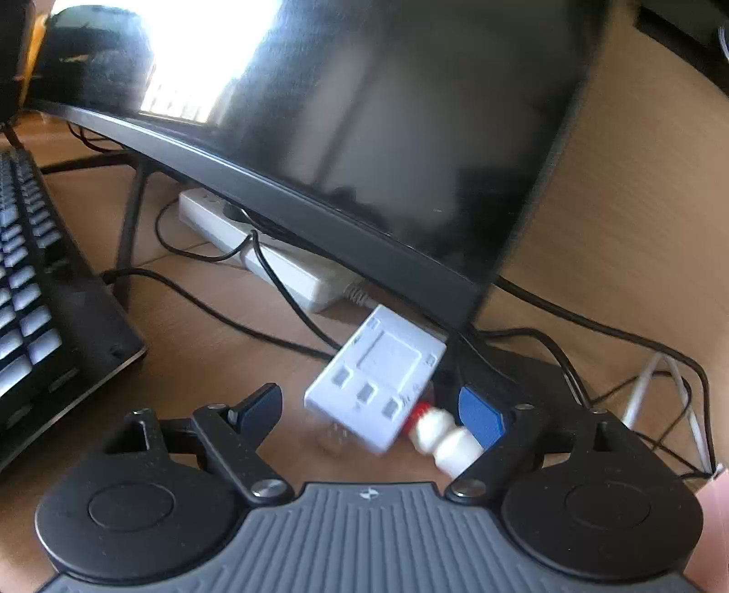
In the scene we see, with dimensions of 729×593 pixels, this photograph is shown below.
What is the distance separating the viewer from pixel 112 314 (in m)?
0.122

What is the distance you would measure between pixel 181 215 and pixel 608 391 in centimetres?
40.2

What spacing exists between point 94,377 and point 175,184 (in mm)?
282

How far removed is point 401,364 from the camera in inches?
7.19

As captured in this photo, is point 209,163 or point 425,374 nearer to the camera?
point 209,163

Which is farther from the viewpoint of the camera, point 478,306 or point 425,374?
point 425,374

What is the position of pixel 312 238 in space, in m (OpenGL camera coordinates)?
(-0.023, 0.029, -0.132)

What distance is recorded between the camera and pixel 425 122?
0.102 meters

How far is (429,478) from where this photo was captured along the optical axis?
6.40 inches

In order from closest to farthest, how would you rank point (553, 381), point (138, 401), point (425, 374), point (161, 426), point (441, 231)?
1. point (161, 426)
2. point (441, 231)
3. point (138, 401)
4. point (425, 374)
5. point (553, 381)

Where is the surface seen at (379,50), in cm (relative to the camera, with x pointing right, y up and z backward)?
(0.4, 9.6, -9.9)

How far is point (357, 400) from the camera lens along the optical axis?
0.164 meters

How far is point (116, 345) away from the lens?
11.5cm

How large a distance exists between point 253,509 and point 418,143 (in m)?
0.113

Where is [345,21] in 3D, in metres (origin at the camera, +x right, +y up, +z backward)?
(-0.010, 0.116, -0.100)

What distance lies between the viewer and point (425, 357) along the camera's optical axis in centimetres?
18.9

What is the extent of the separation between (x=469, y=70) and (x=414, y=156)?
0.037 m

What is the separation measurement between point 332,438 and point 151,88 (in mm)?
243

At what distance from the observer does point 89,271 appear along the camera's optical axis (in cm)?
13.4

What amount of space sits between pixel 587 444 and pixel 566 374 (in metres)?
0.164

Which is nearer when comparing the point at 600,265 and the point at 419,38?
the point at 419,38

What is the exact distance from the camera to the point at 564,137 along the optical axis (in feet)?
0.275

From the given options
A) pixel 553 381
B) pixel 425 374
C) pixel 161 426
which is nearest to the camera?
pixel 161 426
